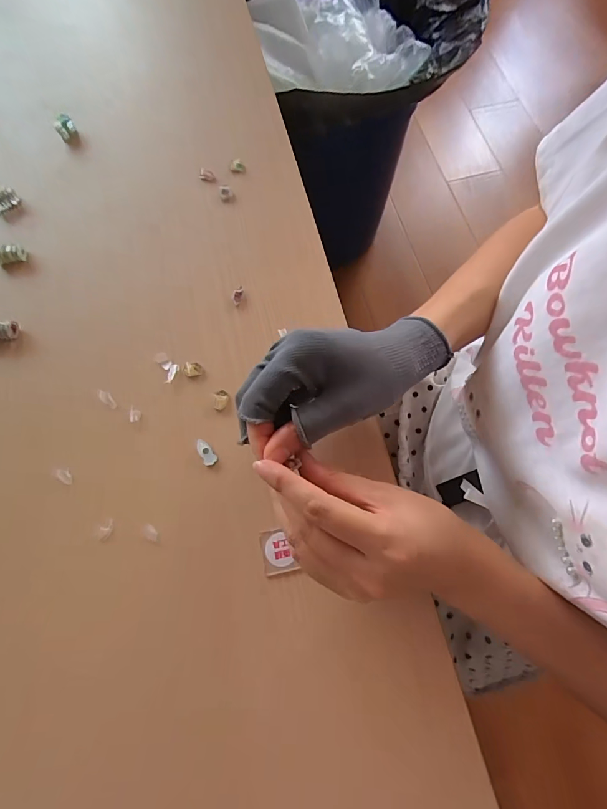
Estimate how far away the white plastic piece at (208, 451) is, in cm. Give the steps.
Edge pixels: (197, 440), (214, 465)
Actual size ≈ 2.4 cm
Size in pixels = √((214 - 197)² + (465 - 440)²) = 30 px
Focal length ≈ 400 px
Depth = focal length × actual size / size in pixels = 400 × 2.4 / 30 = 32.0 cm
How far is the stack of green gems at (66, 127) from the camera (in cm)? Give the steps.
Edge pixels: (59, 115), (76, 141)
Actual size ≈ 3.4 cm
Size in pixels = √((76 - 59)² + (141 - 115)²) = 31 px
Depth = focal length × actual size / size in pixels = 400 × 3.4 / 31 = 43.9 cm
